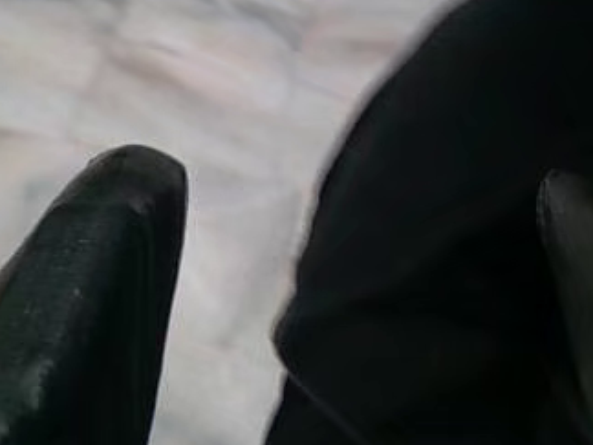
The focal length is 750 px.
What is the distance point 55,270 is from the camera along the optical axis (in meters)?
0.07

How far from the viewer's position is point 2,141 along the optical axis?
91.4 centimetres

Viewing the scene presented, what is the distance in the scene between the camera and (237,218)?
36.48 inches

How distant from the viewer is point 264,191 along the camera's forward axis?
953 mm

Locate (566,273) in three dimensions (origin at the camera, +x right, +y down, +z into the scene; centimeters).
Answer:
(3.3, 0.6, 9.0)

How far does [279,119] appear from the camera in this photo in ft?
3.33

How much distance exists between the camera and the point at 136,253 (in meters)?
0.07

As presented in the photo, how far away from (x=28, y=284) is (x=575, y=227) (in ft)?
0.20

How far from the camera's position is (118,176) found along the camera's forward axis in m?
0.08

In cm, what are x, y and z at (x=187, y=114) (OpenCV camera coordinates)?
(-14.6, -14.6, 99.0)

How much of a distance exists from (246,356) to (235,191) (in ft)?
0.70

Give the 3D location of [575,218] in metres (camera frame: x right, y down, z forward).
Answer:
(0.033, 0.000, 0.086)

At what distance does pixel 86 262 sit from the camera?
0.07 m

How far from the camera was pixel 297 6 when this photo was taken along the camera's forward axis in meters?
1.15

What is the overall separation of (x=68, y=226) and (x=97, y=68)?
98.5cm
